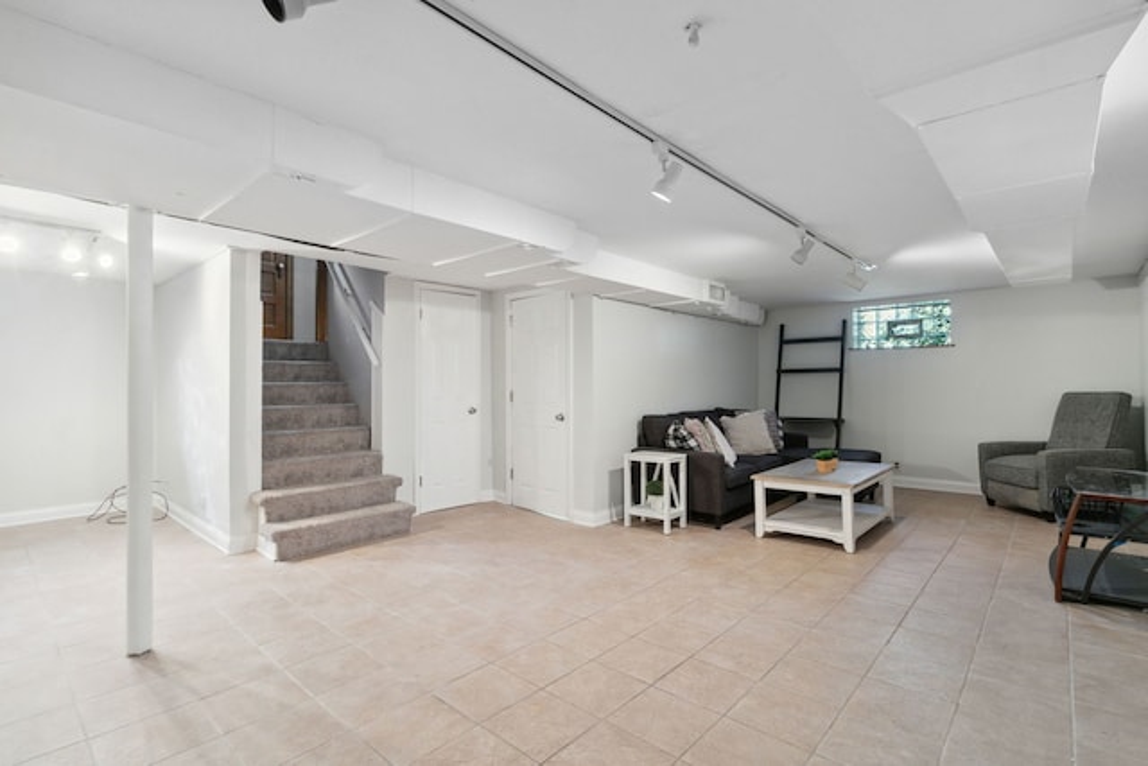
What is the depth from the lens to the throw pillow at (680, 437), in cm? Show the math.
Edges: (664, 443), (699, 443)
Real size parallel to the image plane ≈ 30.6 cm
Apparent size = 699 − 664 = 35 px
Focal length ≈ 550 px
Distance from the camera = focal length × real size / apparent size = 550 × 30.6 / 35 = 480.9 cm
